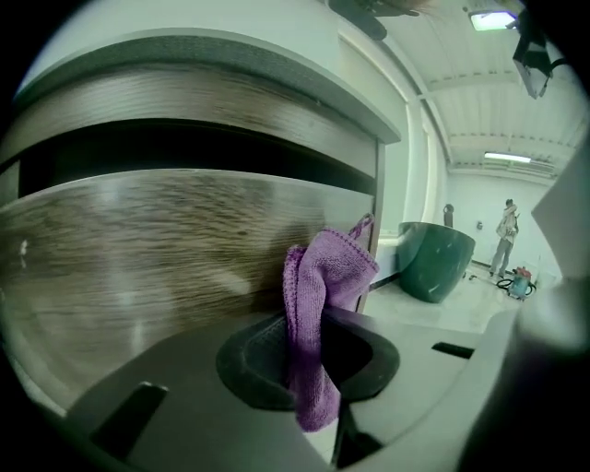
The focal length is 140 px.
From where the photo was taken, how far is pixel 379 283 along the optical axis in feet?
4.16

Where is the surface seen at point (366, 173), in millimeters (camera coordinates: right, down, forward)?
(73, -69, 137)

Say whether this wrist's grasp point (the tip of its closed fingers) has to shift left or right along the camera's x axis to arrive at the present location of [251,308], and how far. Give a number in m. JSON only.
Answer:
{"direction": "left", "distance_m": 0.041}

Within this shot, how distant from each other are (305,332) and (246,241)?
0.229 feet

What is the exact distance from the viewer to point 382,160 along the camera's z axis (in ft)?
0.48

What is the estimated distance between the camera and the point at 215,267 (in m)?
0.07

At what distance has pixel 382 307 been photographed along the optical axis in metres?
0.97

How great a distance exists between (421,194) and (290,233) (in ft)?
8.02

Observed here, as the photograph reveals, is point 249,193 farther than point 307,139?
No

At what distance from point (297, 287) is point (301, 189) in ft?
0.21

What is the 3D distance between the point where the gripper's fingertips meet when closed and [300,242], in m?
0.05

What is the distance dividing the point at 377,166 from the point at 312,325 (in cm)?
17.8

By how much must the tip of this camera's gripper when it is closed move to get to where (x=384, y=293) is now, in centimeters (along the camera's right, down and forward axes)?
(81.3, 50.0, 106.4)

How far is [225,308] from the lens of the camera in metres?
0.07

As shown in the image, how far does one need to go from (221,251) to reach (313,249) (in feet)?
0.19

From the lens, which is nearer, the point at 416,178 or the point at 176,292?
the point at 176,292

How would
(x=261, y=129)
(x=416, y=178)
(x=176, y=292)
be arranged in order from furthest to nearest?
(x=416, y=178) > (x=261, y=129) > (x=176, y=292)

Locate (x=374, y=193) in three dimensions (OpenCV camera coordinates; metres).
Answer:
(0.090, -0.053, 0.153)

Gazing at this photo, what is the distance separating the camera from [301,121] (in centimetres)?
8.8

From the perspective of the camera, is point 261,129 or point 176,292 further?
point 261,129

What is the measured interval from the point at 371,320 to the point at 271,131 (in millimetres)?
137

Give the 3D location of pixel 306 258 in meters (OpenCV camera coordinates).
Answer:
(0.004, 0.015, 0.093)

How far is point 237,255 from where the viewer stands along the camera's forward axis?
0.247 ft

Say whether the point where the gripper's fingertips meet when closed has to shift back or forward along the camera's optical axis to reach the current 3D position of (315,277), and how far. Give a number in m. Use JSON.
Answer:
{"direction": "back", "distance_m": 0.023}

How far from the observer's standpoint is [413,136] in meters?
1.50

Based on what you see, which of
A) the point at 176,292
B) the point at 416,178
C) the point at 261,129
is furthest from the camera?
the point at 416,178

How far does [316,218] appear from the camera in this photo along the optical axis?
0.12 m
